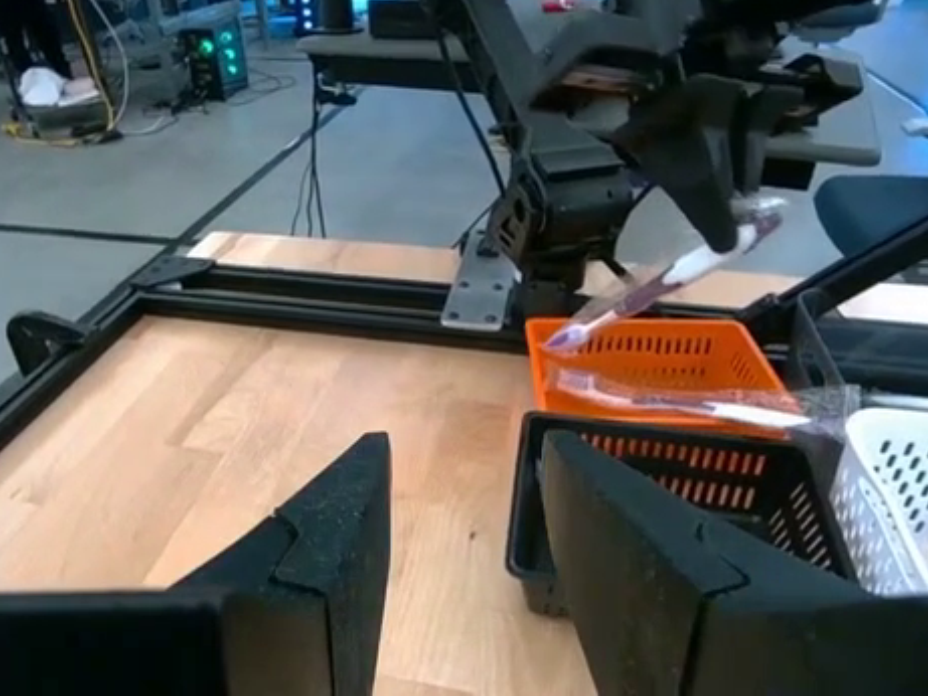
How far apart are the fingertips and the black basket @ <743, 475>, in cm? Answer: Something like 31.5 cm.
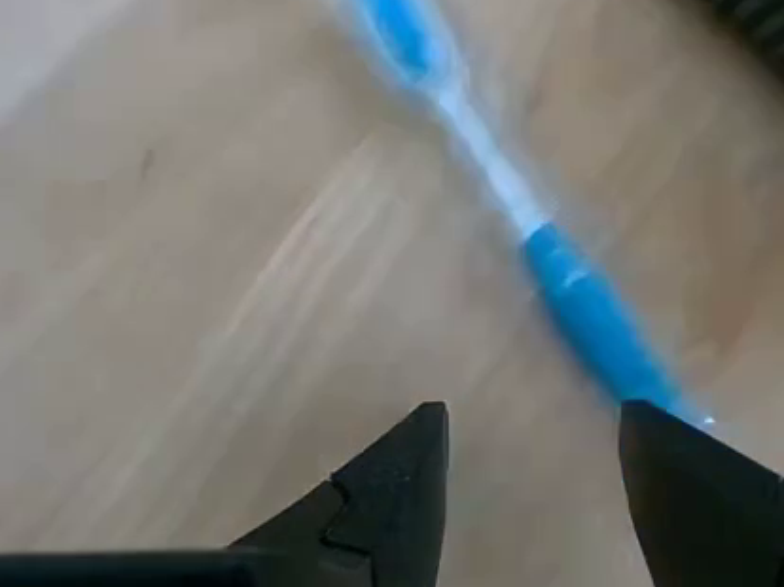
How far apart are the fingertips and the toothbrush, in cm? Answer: Something like 8.3 cm.
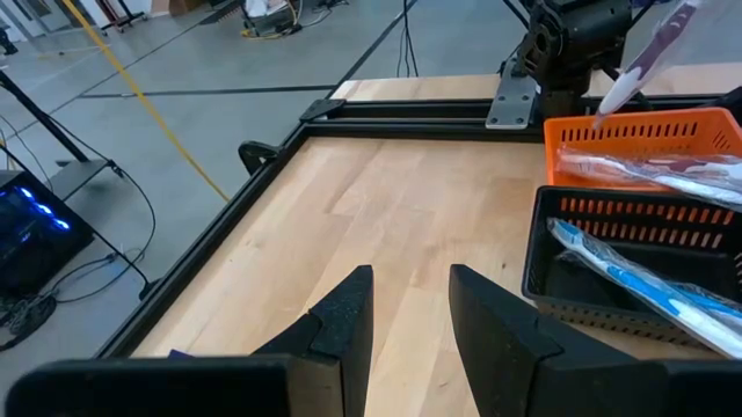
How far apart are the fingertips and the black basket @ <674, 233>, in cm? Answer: Something like 29.4 cm.
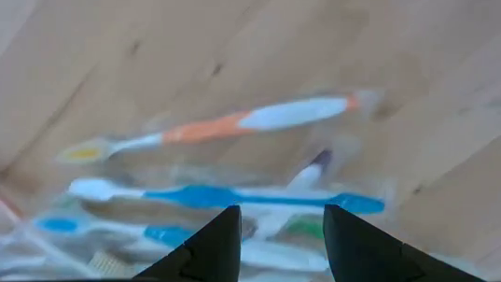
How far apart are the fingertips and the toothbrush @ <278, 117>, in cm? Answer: Something like 8.1 cm.
